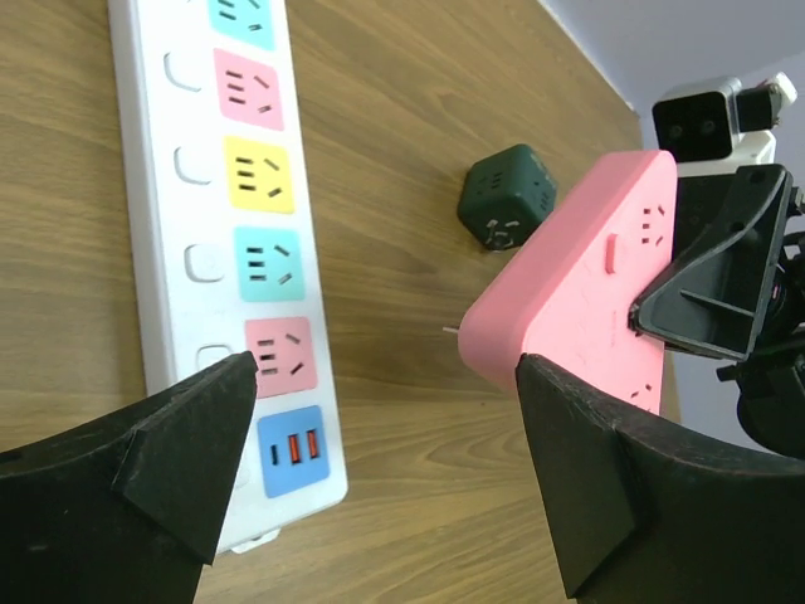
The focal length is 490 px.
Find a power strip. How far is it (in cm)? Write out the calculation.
Location: (216, 183)
Edge pixels: (137, 281), (316, 257)
Apparent size = √((316 − 137)² + (281 − 257)²) = 181 px
Real size ≈ 8.0 cm
Distance = focal length × real size / apparent size = 490 × 8.0 / 181 = 21.7 cm
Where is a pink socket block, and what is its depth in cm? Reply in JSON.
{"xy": [247, 82], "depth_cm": 22.9}
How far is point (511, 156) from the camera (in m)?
0.375
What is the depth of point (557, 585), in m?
0.410
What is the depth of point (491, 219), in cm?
38.0
